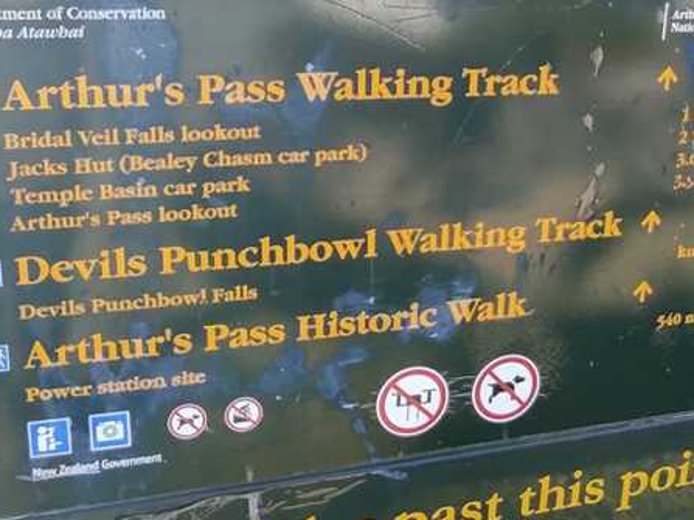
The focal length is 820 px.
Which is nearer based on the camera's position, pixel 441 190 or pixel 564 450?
pixel 441 190

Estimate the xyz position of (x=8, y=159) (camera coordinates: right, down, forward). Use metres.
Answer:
(-0.57, -0.17, 1.36)

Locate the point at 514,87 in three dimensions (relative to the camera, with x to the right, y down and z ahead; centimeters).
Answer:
(34, -35, 161)

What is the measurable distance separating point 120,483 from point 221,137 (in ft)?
2.30

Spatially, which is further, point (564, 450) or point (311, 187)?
point (564, 450)

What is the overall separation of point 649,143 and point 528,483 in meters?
0.82

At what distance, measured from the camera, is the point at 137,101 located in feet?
4.57

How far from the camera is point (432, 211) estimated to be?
164 cm

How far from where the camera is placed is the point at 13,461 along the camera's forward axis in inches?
60.6

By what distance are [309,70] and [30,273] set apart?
612 mm

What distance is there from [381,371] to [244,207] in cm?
47

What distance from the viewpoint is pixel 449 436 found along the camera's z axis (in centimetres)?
183

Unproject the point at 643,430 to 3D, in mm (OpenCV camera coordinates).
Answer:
(697, 398, 1961)

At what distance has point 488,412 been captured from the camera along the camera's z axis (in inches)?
72.3

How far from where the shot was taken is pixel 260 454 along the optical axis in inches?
66.7

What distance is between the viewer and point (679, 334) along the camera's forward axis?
191 cm

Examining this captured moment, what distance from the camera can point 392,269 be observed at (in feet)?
5.45

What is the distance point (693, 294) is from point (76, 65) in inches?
56.1

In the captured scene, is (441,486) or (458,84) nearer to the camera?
(458,84)

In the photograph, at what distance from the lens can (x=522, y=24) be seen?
5.15 ft

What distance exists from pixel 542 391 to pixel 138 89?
109 centimetres
